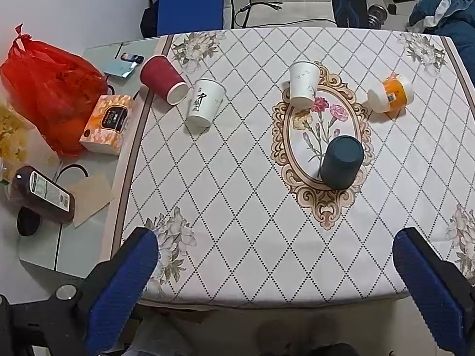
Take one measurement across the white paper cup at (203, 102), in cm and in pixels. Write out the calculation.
Actual span ≈ 10.5 cm
Opposite edges: (193, 125), (214, 81)
Apparent span = √((214 - 193)² + (125 - 81)²) = 49 px
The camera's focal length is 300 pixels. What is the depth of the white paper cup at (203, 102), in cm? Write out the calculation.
Distance = focal length × actual span / apparent span = 300 × 10.5 / 49 = 64.3 cm
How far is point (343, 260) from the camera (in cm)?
49.6
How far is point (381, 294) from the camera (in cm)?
46.2
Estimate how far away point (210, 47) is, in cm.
76.9
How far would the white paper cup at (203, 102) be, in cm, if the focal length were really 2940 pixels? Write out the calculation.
Distance = focal length × actual span / apparent span = 2940 × 10.5 / 49 = 630.0 cm
